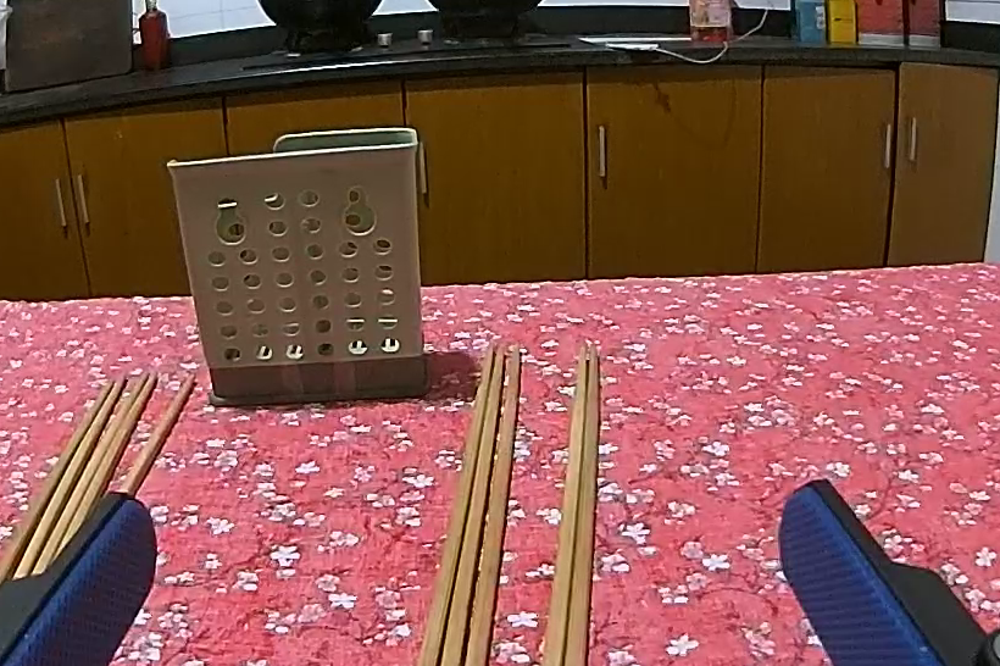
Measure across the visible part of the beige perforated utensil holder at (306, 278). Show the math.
True size ≈ 12.8 cm
Edges: (187, 275), (419, 261)
Size in pixels = √((419 − 187)² + (275 − 261)²) = 232 px
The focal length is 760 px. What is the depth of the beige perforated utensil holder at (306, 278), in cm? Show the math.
Distance = focal length × true size / size in pixels = 760 × 12.8 / 232 = 41.9 cm
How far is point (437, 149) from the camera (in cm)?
154.3
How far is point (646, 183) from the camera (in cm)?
160.1
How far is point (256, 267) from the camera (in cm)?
39.2
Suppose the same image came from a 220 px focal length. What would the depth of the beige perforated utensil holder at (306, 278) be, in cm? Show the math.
Distance = focal length × true size / size in pixels = 220 × 12.8 / 232 = 12.1 cm
